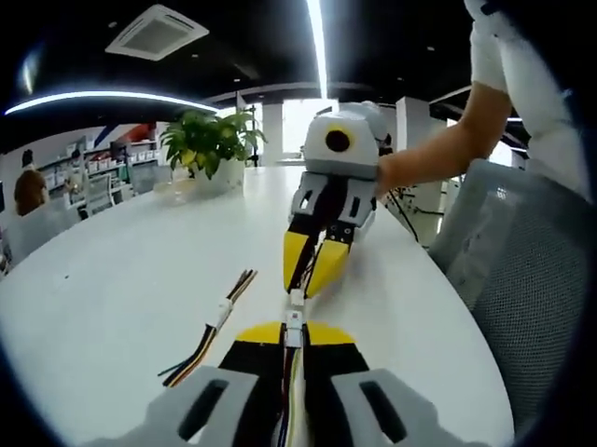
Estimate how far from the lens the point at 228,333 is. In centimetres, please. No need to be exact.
14 cm
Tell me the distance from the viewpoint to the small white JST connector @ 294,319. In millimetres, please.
124 mm
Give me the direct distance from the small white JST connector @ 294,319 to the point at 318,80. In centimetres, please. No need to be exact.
558 cm
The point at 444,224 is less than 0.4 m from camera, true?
Yes
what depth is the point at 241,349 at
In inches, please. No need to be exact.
3 in
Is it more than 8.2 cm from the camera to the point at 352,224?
Yes
